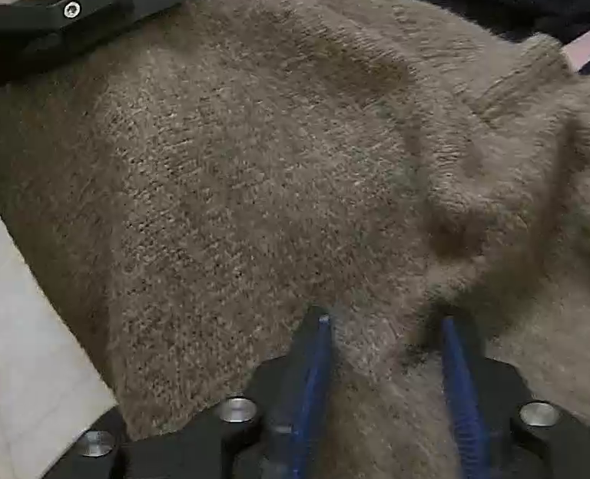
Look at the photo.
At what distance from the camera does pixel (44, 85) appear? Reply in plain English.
Roughly 0.119 m.
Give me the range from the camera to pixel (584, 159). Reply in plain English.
0.131 m from the camera.
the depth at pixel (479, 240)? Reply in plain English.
That's 0.120 m.
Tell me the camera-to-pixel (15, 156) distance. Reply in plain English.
Looks like 0.120 m.
